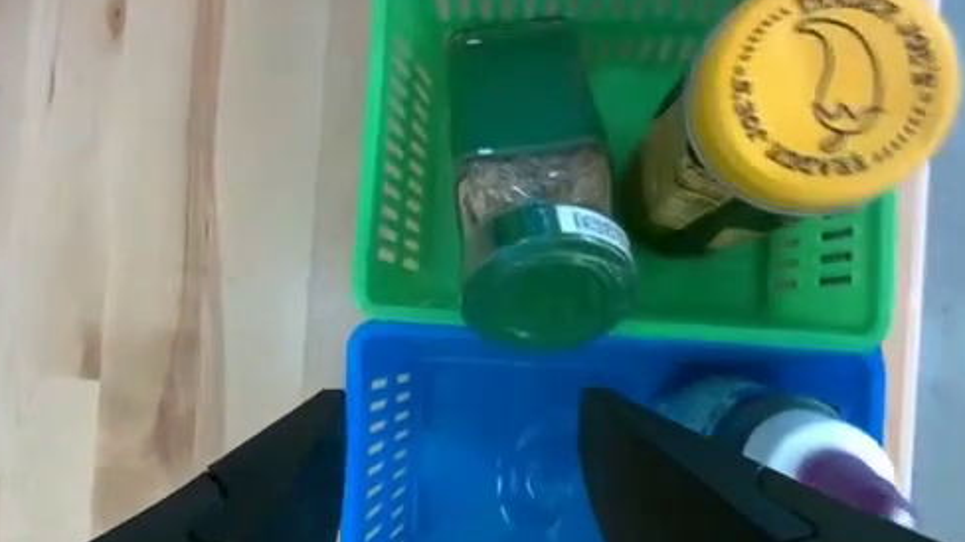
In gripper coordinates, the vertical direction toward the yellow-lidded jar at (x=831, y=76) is up.
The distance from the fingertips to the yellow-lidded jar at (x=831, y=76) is 0.103 meters.
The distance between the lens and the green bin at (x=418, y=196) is 0.239 meters.
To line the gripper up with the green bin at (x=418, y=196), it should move 0.010 meters to the left and 0.013 meters up.
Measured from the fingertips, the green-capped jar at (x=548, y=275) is 0.059 meters away.
